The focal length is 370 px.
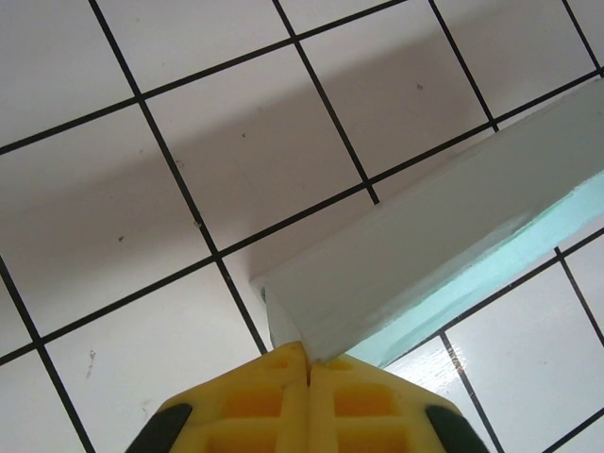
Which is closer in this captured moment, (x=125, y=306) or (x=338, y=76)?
(x=125, y=306)

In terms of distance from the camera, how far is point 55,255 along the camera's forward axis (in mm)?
195

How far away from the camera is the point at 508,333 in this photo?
23.4 cm

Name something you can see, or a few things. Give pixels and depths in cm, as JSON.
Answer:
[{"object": "box", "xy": [444, 236], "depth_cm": 11.5}]

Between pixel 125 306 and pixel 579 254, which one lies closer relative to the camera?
pixel 125 306

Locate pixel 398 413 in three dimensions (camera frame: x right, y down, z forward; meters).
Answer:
(0.017, 0.031, 0.062)

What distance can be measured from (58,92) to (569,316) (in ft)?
1.116

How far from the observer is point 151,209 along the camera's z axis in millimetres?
206

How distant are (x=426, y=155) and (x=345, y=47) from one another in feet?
0.279

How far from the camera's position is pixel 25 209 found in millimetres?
195

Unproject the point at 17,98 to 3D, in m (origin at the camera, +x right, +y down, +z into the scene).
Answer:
(-0.153, -0.070, 0.200)

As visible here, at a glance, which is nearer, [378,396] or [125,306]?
[378,396]

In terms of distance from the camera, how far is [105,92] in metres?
0.208

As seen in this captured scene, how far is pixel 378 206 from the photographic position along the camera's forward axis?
227 mm

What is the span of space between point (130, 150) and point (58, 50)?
0.225 feet

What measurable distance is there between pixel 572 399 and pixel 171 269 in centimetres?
26.2

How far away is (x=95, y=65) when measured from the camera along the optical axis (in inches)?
8.20

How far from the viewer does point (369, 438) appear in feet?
0.193
